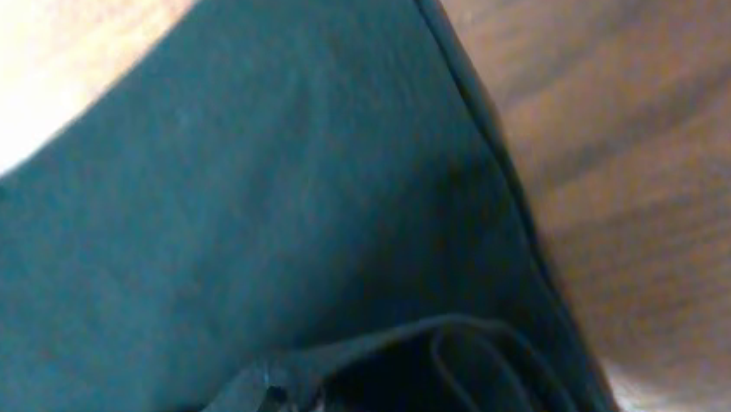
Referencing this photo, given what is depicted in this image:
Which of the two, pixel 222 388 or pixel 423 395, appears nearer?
pixel 423 395

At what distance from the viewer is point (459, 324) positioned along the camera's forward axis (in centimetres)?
14.9

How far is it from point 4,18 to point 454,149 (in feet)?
0.748

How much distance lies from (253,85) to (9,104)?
0.457 ft

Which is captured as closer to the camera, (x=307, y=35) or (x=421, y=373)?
(x=421, y=373)

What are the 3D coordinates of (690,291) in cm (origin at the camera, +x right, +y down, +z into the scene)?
(7.1, 1.9, 13.1)

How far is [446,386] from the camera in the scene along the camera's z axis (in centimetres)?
14.9

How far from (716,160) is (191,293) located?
0.494 ft

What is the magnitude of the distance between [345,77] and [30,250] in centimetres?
15.4

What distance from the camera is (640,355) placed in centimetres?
13.4

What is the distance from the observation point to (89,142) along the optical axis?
0.213 m

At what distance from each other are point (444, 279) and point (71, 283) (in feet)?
0.484

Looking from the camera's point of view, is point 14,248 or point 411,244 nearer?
point 411,244

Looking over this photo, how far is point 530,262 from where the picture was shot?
0.144 metres

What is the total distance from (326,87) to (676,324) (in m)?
0.109

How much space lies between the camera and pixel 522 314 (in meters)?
0.143

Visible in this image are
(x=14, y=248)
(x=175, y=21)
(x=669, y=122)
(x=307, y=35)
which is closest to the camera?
(x=669, y=122)

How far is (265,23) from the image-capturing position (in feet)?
0.599

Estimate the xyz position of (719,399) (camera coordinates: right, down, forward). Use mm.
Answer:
(75, 41, 127)

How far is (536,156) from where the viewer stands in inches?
5.79

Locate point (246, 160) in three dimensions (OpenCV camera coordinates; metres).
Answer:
(-0.039, -0.015, 0.179)

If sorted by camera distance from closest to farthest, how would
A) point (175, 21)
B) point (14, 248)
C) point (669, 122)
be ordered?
point (669, 122), point (175, 21), point (14, 248)

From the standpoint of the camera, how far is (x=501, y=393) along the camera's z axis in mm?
143
